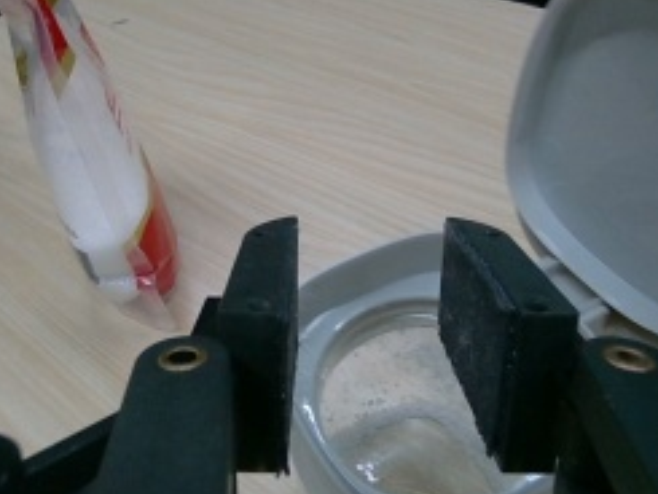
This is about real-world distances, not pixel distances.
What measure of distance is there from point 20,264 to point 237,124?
16.1 cm

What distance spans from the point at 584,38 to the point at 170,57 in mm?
390

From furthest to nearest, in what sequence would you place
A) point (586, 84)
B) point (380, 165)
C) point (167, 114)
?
1. point (167, 114)
2. point (380, 165)
3. point (586, 84)

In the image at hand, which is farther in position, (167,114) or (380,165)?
(167,114)

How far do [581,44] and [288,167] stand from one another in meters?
0.240

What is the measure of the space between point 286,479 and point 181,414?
18.1 cm

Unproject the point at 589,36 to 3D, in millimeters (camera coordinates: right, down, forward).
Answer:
(59, -48, 130)

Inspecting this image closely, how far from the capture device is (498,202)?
0.331 metres

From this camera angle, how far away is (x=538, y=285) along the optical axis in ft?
0.267

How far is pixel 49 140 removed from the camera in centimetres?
20.5

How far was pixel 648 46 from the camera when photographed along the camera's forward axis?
117 mm

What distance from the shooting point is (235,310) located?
0.073 meters

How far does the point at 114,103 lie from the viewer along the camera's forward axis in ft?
0.709

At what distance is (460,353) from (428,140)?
0.293 meters

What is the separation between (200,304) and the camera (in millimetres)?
287

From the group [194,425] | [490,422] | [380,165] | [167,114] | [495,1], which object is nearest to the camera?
[194,425]

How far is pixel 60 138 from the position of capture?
0.672 ft

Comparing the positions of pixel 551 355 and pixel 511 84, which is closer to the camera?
pixel 551 355

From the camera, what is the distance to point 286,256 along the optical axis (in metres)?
0.089

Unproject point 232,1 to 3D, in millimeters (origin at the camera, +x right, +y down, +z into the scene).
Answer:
(-89, -227, 528)

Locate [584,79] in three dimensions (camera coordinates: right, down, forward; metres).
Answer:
(0.060, -0.039, 0.136)

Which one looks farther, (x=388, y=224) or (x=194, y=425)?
(x=388, y=224)

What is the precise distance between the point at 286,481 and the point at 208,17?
416 millimetres
